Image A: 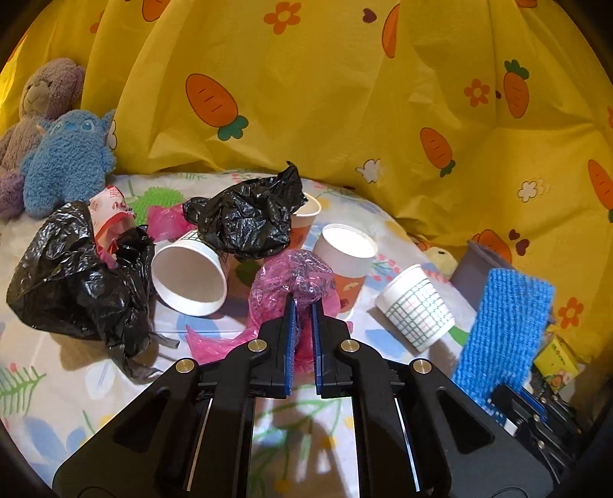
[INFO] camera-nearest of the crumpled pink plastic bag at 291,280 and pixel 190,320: the crumpled pink plastic bag at 291,280
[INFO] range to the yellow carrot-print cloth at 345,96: 0.346 m
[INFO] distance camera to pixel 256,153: 0.445 m
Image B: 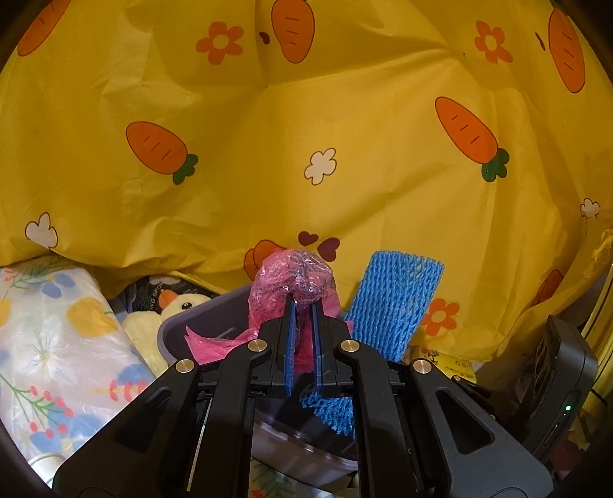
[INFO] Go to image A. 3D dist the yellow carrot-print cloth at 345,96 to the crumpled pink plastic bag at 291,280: 0.369 m
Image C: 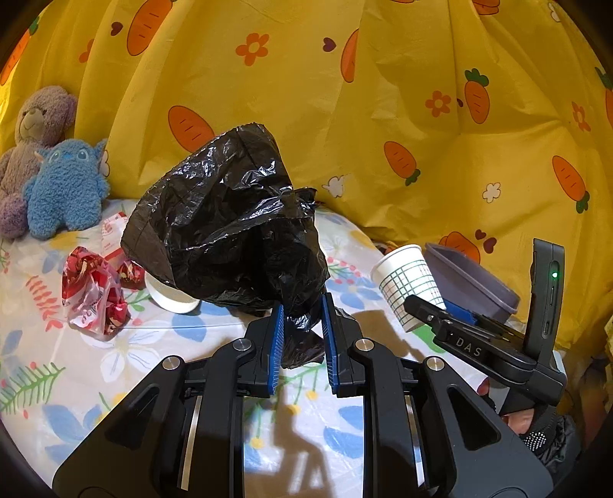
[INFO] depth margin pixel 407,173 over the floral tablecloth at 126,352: 0.477 m
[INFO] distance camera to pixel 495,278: 0.427 m
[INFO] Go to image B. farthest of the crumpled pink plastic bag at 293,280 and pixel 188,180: pixel 188,180
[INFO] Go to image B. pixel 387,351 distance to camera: 0.156 m
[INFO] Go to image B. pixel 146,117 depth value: 0.280 m
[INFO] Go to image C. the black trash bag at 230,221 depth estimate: 0.089 m
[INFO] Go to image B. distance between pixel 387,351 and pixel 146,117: 0.455 m
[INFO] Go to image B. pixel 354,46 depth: 0.284 m
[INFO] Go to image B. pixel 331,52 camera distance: 0.300 m
